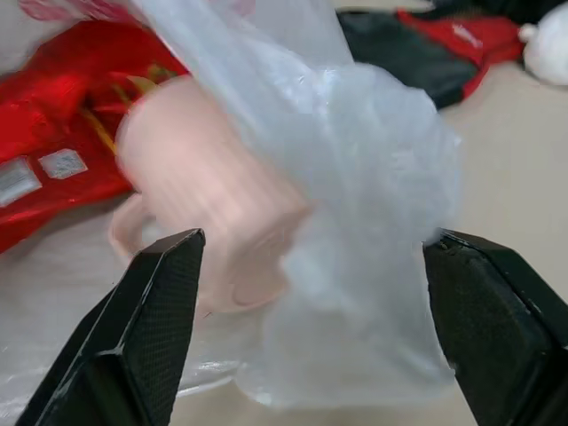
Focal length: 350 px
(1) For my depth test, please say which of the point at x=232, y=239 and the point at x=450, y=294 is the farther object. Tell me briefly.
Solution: Looks like the point at x=232, y=239.
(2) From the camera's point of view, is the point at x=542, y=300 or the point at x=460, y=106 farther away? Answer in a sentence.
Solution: That would be the point at x=460, y=106.
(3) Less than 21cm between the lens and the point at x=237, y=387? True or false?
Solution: true
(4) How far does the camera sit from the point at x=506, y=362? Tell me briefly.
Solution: Close to 6.3cm.
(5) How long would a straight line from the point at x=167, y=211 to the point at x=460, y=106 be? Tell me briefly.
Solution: Looks like 29.0cm.
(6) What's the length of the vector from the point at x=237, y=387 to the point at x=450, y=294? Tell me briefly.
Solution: ~10.5cm
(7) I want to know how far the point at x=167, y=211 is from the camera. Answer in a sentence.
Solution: I'd estimate 15.1cm.
